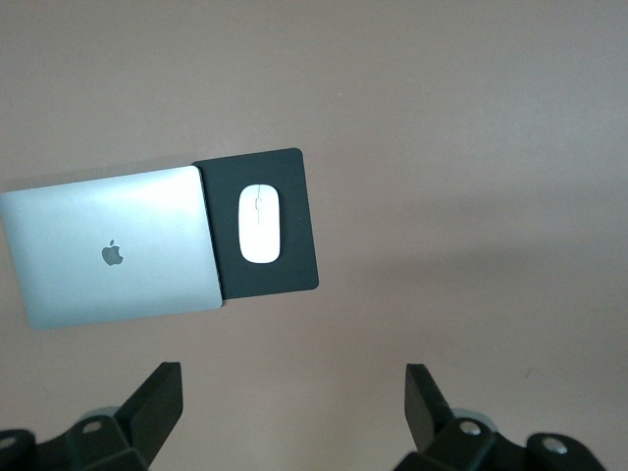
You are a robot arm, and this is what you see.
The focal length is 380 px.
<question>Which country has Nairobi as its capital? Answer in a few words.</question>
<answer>Kenya</answer>
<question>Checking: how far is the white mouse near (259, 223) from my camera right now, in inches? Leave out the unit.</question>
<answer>21.2</answer>
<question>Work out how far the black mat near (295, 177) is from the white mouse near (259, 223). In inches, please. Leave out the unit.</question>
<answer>3.3</answer>
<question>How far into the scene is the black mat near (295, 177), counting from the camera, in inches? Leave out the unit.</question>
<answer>21.5</answer>
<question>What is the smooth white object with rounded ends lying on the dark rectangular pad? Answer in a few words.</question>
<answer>A computer mouse</answer>
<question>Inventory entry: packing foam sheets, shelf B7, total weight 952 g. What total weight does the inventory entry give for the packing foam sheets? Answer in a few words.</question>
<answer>952 g</answer>
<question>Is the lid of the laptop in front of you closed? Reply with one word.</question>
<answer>Yes</answer>
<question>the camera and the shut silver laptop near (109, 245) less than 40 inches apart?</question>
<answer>Yes.</answer>
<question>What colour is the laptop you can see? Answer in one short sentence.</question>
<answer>The laptop is silver.</answer>
